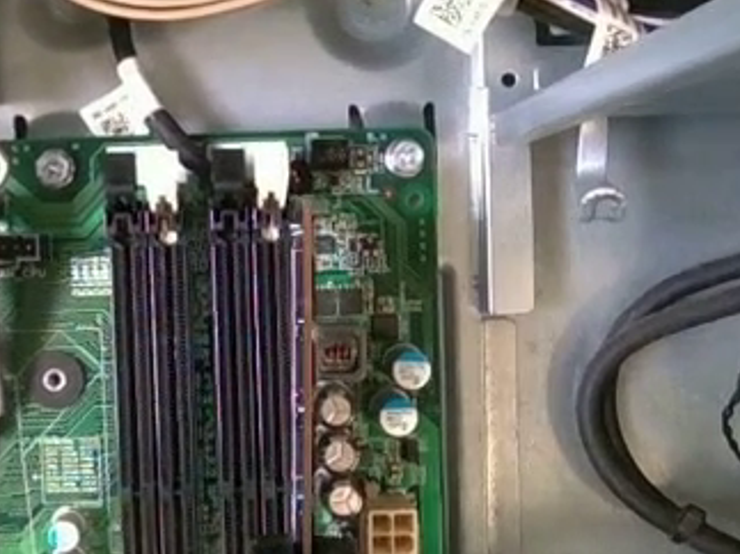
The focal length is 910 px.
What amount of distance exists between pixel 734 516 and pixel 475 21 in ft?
0.43

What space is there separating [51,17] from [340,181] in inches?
2.83

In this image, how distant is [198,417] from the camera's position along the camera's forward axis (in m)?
0.18

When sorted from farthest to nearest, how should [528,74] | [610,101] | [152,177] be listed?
1. [528,74]
2. [152,177]
3. [610,101]

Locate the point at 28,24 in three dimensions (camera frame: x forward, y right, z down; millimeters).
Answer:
(187, -73, -55)

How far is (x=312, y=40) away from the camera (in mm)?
198

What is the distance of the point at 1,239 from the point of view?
16.9 centimetres

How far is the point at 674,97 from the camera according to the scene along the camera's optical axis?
180 mm

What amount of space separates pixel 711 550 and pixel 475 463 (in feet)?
0.17

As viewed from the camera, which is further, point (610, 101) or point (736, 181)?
point (736, 181)

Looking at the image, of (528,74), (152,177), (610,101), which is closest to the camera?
(610,101)

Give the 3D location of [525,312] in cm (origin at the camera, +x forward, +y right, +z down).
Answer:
(21.1, 3.4, 0.8)

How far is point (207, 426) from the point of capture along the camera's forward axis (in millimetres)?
181

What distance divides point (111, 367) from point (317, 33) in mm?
84

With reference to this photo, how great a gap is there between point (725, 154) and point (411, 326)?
0.274ft

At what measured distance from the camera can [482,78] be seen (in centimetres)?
19.8

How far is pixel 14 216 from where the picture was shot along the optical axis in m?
0.18

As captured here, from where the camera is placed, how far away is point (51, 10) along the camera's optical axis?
7.40 inches

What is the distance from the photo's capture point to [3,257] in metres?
0.17

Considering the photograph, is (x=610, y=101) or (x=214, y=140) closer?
(x=610, y=101)

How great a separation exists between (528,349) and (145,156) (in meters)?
0.10

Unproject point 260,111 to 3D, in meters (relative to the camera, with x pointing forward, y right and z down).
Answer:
(0.196, -0.024, -0.036)

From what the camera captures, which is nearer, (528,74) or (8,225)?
(8,225)
